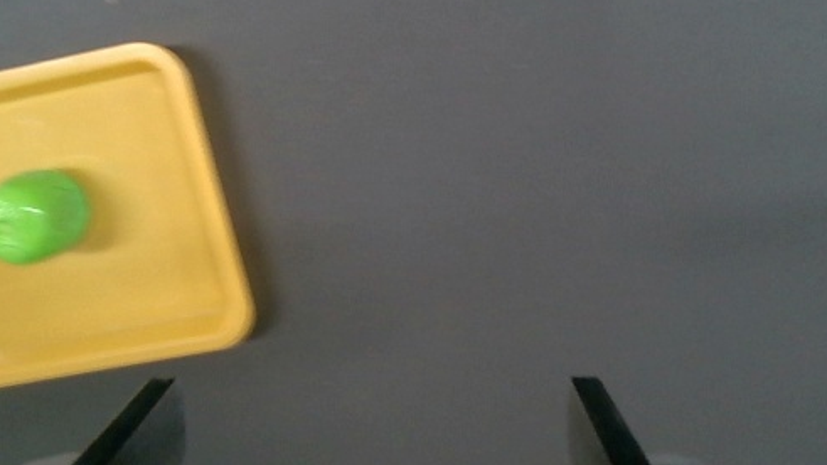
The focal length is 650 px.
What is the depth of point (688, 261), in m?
0.56
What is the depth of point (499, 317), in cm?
57.1
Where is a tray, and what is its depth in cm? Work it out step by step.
Position in the image: (152, 287)
Edge pixels: (8, 71), (72, 373)
Apparent size = √((72 - 8)² + (373 - 71)²) = 309 px
Actual size ≈ 26.4 cm
Depth = focal length × actual size / apparent size = 650 × 26.4 / 309 = 55.5 cm
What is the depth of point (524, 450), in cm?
59.9
